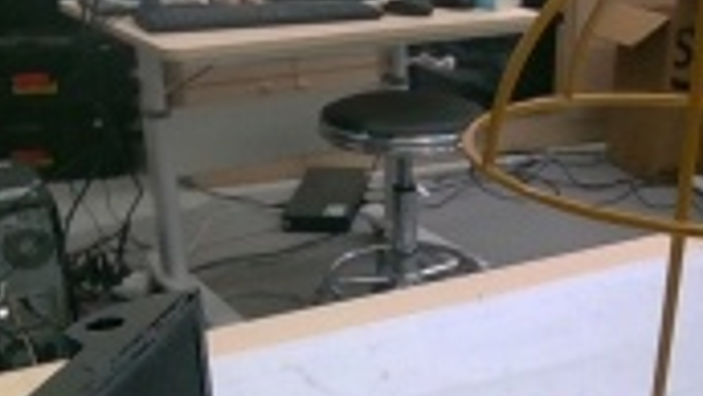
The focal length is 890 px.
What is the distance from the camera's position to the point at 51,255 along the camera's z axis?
5.809 ft

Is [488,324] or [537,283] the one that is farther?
[537,283]

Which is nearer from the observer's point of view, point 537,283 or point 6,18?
point 537,283

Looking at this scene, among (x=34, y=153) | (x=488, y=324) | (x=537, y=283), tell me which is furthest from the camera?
(x=34, y=153)

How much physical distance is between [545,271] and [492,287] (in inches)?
2.02

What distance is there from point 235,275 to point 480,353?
1757 millimetres

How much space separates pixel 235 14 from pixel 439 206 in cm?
113.5

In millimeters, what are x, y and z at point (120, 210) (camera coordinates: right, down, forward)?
(-662, 45, 2752)

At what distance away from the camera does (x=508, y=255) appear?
89.73 inches

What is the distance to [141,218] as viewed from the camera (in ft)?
8.780

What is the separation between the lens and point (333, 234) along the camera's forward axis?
2.479 m

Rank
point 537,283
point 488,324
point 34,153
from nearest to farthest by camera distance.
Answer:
1. point 488,324
2. point 537,283
3. point 34,153

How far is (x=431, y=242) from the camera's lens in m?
2.141

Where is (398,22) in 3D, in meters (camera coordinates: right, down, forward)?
(0.096, -0.327, 1.723)

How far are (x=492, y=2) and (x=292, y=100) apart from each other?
3.681ft

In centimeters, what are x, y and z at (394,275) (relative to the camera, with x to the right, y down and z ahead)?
(9.4, 16.4, 186.7)

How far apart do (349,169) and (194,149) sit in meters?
0.472

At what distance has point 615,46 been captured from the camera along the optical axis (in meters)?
2.871

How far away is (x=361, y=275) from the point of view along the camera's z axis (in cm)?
202.7

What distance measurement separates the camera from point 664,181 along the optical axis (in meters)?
2.904

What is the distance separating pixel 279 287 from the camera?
7.166 feet

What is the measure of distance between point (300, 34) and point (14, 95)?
1.548 metres

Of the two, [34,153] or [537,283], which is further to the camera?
[34,153]
